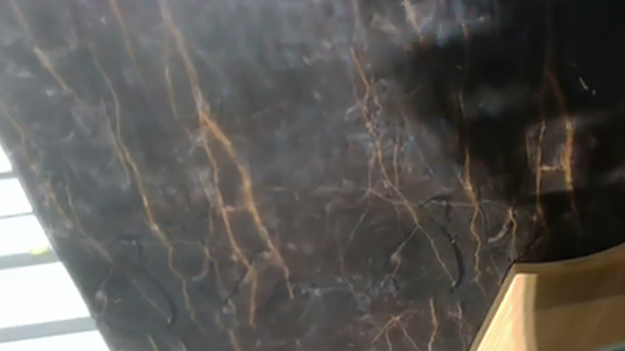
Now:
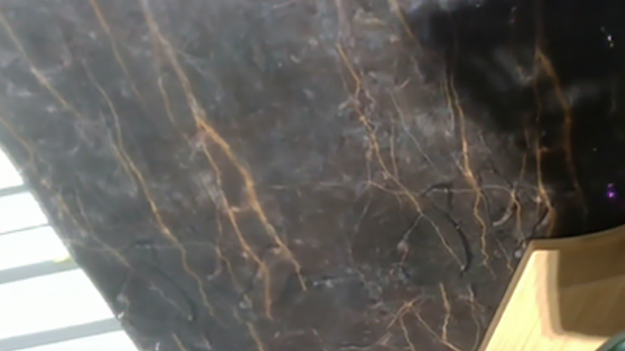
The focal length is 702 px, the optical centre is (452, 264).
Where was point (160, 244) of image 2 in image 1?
[147, 241]
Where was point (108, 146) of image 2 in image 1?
[105, 135]
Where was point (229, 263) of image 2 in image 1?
[217, 265]
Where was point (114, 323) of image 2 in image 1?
[89, 322]
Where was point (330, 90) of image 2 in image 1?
[339, 94]
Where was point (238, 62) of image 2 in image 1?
[249, 58]
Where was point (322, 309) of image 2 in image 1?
[307, 319]
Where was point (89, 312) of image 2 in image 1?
[63, 310]
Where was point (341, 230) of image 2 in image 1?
[335, 237]
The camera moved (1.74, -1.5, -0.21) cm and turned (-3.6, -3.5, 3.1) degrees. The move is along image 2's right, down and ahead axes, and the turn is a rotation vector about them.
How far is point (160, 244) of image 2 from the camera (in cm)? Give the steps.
Same point in image 1: (147, 241)
Lens distortion: small
With the camera's turn undone = (147, 241) rotated by (3.6, 3.5, -3.1) degrees = (194, 213)
Disparity in x = 194 - 160 = 34 px
Pixels from centre = 194 - 452 = -258 px
Depth = (focal length · move right - pixels from centre · move ahead) / disparity = (702 · 1.74 - (-258) · (-0.21)) / 34 = (1221.48 - 54.18) / 34 = 1167.3 / 34 = 34.3 cm
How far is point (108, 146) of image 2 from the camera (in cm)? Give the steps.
Same point in image 1: (105, 135)
Lens distortion: small
With the camera's turn undone = (105, 135) rotated by (3.6, 3.5, -3.1) degrees = (145, 111)
Disparity in x = 145 - 108 = 37 px
Pixels from centre = 145 - 452 = -307 px
Depth = (focal length · move right - pixels from centre · move ahead) / disparity = (702 · 1.74 - (-307) · (-0.21)) / 37 = (1221.48 - 64.47) / 37 = 1157.01 / 37 = 31.3 cm
